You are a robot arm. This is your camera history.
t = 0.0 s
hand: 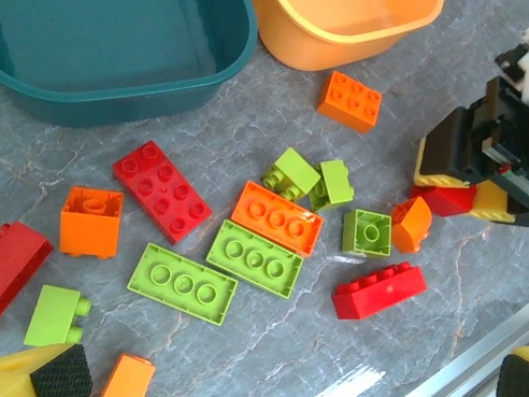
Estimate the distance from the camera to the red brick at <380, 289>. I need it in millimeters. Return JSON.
{"estimate_mm": 294}

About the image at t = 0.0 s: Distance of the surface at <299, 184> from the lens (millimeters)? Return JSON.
{"estimate_mm": 296}

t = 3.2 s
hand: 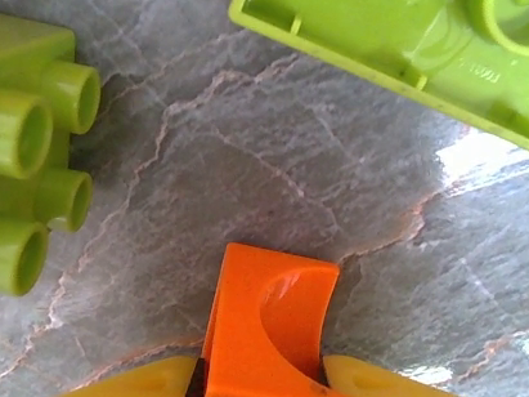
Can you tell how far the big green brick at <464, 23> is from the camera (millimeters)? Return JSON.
{"estimate_mm": 60}

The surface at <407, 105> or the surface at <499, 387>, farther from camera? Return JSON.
{"estimate": "surface at <499, 387>"}

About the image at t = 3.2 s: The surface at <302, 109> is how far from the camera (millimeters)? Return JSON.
{"estimate_mm": 75}

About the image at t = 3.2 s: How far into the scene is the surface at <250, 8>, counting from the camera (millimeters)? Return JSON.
{"estimate_mm": 61}

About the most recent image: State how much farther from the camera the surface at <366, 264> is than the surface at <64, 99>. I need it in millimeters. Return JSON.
{"estimate_mm": 23}

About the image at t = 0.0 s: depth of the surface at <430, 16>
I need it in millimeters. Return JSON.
{"estimate_mm": 334}

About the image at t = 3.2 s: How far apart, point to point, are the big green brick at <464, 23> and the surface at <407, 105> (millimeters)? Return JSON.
{"estimate_mm": 16}

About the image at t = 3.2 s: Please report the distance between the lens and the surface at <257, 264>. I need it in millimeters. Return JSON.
{"estimate_mm": 81}

